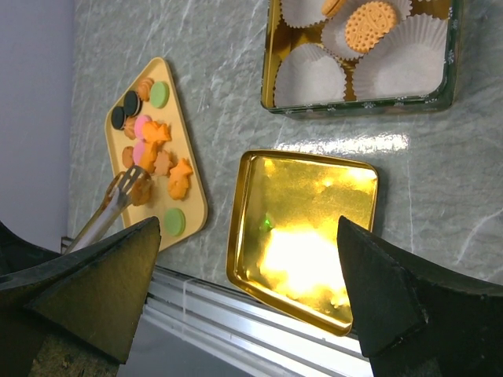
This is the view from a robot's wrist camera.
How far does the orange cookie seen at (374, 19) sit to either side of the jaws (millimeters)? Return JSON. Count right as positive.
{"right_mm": 112}
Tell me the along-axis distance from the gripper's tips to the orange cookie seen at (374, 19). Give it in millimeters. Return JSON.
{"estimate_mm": 223}
